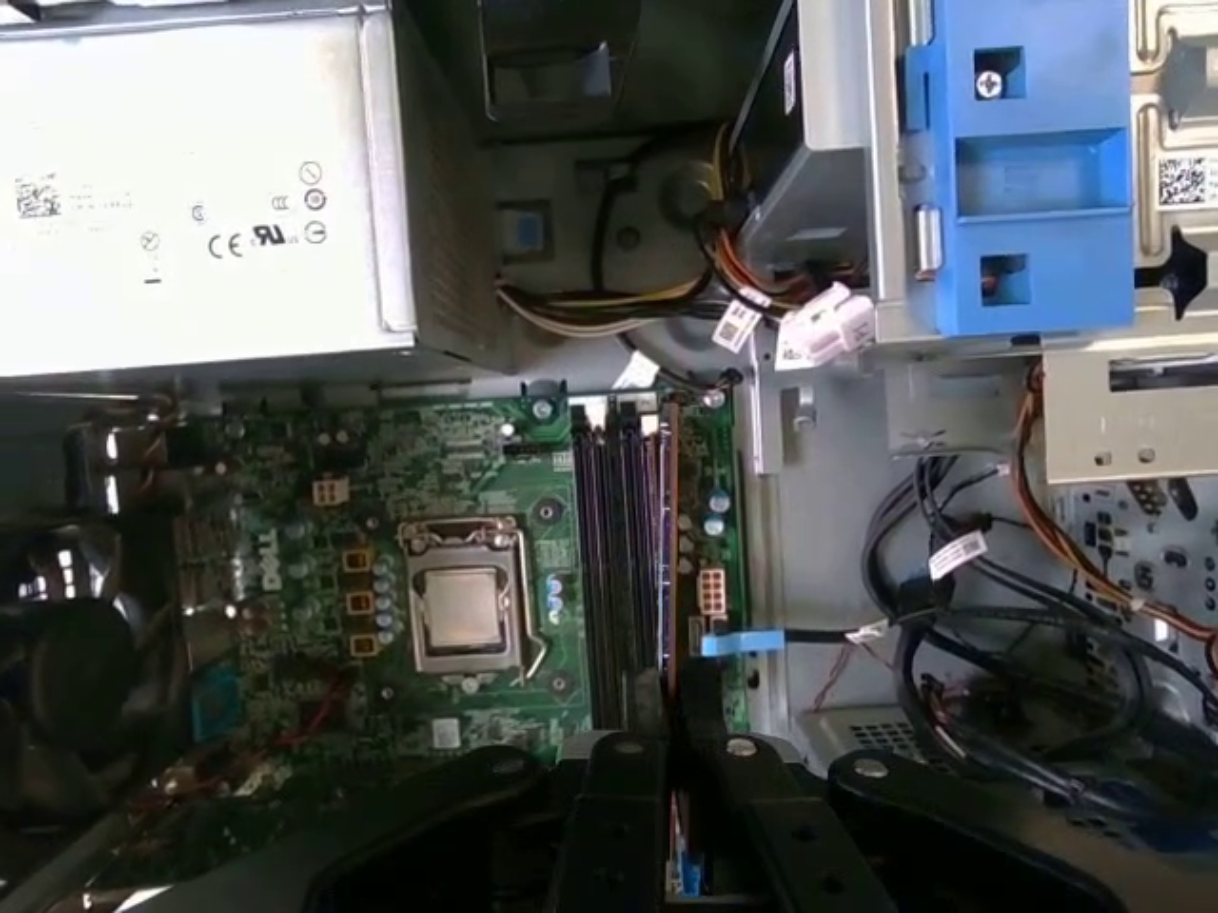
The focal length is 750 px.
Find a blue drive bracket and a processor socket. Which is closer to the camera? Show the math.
Blue drive bracket: pixel (1017, 90), depth ≈ 15.9 cm
Processor socket: pixel (467, 565), depth ≈ 31.9 cm
Depths: 15.9 < 31.9
Closer: blue drive bracket
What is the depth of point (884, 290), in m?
0.166
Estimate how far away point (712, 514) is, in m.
0.317
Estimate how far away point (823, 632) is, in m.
0.317
